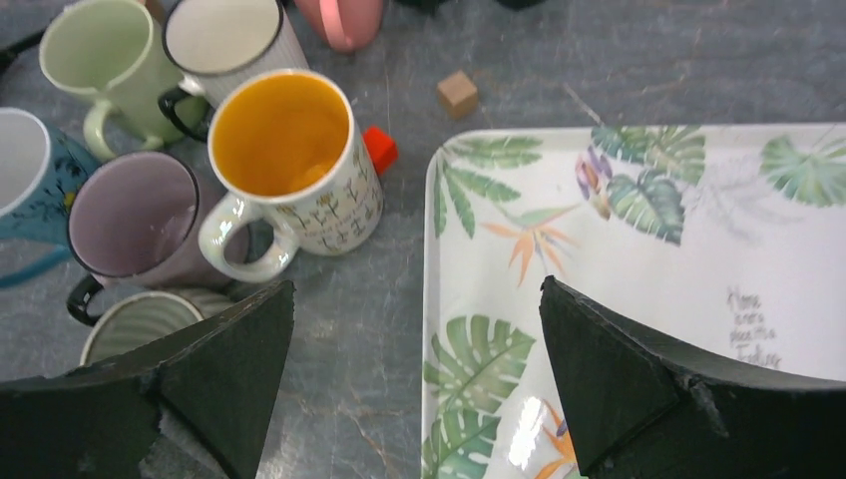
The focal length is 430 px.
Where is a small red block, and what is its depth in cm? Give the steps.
Pixel: (380, 145)
Opposite edges: (373, 127), (389, 165)
Size in pixels = sqrt((389 - 373)^2 + (165 - 127)^2) = 41 px
Actual size ≈ 3.4 cm
Distance = focal length * actual size / size in pixels = 430 * 3.4 / 41 = 35.7 cm
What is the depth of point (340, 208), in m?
0.27
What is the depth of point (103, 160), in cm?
31.8
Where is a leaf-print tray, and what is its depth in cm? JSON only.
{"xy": [682, 219], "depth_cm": 33.2}
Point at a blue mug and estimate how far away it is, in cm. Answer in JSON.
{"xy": [48, 165], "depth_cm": 27.3}
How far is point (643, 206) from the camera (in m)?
0.34
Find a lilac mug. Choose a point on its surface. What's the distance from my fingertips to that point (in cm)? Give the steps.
Where the fingertips would meet: at (416, 289), depth ≈ 15.0 cm
Lilac mug: at (145, 202), depth ≈ 32.5 cm
Ahead = object depth - fingertip depth = 32.5 - 15.0 = 17.5 cm
Right of the fingertips ≈ -20.8 cm
Down from the fingertips ≈ -4.6 cm
Total distance = sqrt(ahead^2 + right^2 + down^2) = sqrt(17.5^2 + (-20.8)^2 + (-4.6)^2) = 27.6 cm
